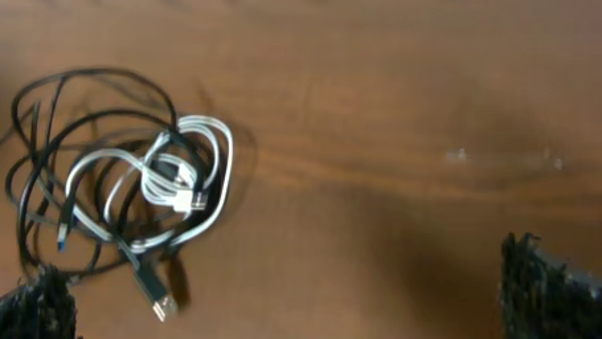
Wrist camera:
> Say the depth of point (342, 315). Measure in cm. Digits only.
29.9
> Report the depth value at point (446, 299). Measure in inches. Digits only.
11.7
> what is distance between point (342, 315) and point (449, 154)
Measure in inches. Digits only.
6.1
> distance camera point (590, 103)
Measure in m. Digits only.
0.362
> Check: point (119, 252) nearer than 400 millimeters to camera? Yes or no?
Yes.
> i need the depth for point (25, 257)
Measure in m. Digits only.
0.350
